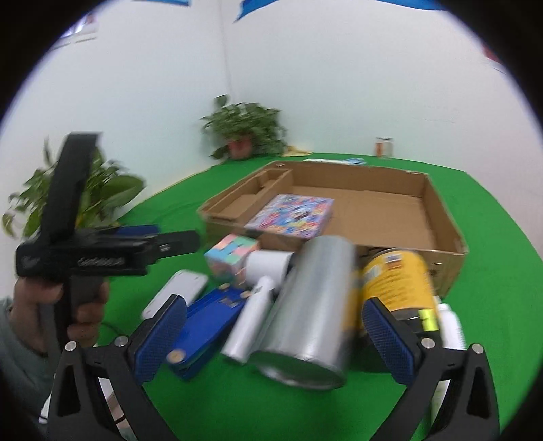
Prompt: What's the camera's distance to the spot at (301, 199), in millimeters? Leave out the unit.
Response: 427

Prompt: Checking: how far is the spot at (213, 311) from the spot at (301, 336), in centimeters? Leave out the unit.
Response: 13.4

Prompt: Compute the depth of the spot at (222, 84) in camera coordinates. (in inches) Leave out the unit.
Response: 38.7

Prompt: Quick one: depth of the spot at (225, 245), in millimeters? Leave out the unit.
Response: 295

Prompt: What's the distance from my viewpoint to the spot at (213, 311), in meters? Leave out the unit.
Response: 0.232

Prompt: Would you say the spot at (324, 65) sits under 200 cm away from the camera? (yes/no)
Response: Yes

